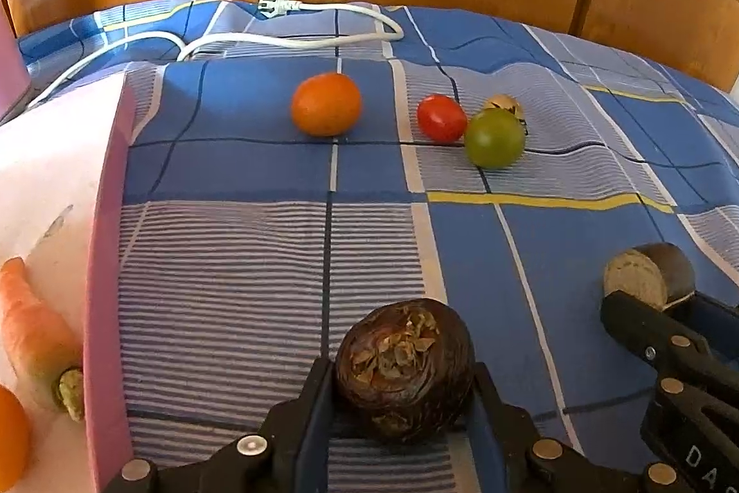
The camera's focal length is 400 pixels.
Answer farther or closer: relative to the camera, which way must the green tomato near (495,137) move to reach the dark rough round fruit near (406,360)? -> closer
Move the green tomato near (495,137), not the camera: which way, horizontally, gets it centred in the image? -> left
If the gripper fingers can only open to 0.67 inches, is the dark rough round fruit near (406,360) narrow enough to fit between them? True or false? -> false
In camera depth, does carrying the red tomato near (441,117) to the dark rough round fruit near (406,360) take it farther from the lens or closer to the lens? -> closer
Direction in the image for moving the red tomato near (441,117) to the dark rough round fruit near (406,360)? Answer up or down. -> down
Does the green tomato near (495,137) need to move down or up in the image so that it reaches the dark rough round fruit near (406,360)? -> down
